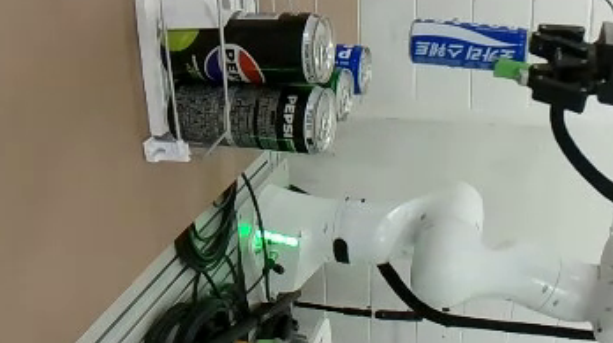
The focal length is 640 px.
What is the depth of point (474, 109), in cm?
202.6
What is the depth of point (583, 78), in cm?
66.9
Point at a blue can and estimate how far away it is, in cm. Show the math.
Pixel: (439, 41)
Edges: (410, 40), (526, 50)
Apparent size = √((526 - 410)² + (50 - 40)²) = 116 px
Actual size ≈ 12.9 cm
Depth = focal length · actual size / apparent size = 640 · 12.9 / 116 = 71.2 cm
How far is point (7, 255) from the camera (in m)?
0.356
